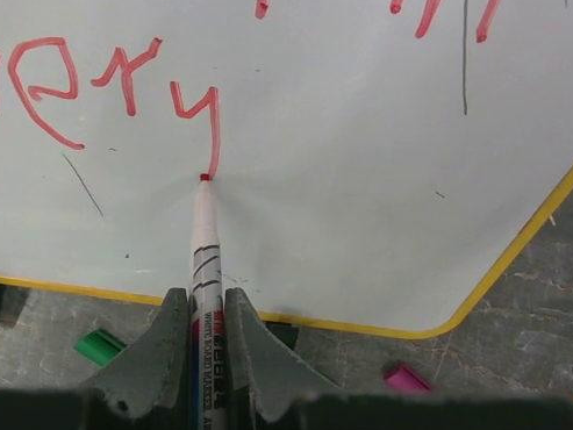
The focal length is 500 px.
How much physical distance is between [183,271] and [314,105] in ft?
0.329

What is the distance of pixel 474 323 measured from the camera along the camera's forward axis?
291 millimetres

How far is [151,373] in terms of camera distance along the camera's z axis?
7.9 cm

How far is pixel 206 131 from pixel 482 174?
3.79 inches

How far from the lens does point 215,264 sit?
0.141 m

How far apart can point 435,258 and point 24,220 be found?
0.172m

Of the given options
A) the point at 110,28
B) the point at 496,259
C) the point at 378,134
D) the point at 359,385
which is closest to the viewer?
the point at 110,28

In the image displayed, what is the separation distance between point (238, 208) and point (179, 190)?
2.4 centimetres

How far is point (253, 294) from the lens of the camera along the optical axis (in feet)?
0.763

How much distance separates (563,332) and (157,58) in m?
0.267

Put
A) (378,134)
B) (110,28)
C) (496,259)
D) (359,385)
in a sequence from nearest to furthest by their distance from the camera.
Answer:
(110,28), (378,134), (496,259), (359,385)

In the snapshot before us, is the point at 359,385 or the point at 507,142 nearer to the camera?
the point at 507,142

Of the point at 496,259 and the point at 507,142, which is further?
the point at 496,259

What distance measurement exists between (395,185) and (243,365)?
116mm

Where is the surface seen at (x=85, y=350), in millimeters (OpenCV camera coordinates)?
(-104, 70, 245)

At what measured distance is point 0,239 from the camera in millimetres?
210

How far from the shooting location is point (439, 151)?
17.8cm

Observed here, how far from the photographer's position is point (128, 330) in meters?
0.257

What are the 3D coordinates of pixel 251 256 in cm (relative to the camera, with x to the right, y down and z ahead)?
(-1.6, 1.8, 21.5)

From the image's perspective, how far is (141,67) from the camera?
0.511 ft

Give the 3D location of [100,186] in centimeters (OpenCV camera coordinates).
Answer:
(-7.3, -1.1, 18.9)

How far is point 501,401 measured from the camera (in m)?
0.035

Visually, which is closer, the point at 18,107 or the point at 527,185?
the point at 18,107
